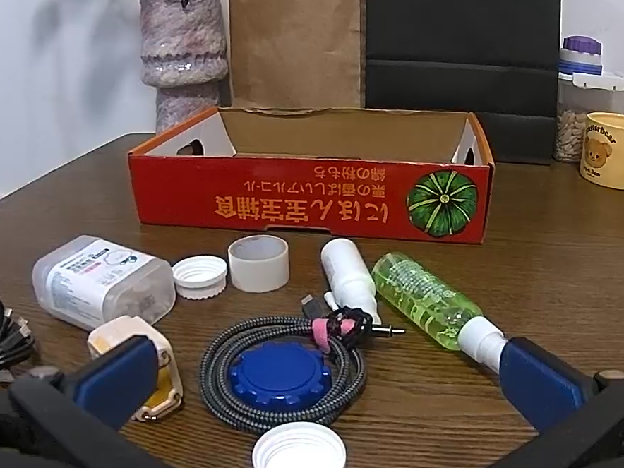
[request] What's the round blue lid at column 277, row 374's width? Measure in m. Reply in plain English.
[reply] I'd estimate 0.053 meters.
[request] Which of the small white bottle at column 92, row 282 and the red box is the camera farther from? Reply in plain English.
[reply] The farther one is the red box.
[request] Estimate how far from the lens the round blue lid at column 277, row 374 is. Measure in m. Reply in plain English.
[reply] Around 0.265 meters.
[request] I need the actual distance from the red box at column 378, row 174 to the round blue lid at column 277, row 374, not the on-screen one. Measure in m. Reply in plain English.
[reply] Around 0.214 meters, point to point.
